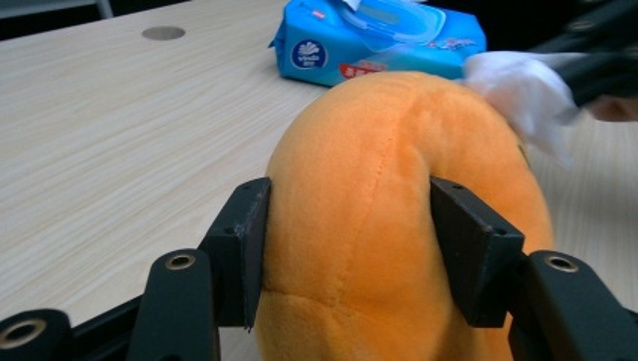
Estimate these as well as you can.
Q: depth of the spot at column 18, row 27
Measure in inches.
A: ~62.0 inches
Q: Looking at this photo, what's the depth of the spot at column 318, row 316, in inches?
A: ~3.0 inches
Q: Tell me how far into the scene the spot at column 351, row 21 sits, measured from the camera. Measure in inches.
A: ~12.1 inches
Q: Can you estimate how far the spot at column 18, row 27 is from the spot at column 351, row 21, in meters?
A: ~2.037 meters
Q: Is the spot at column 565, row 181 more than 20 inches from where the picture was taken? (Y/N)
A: N
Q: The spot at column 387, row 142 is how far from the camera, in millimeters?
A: ~90 millimeters
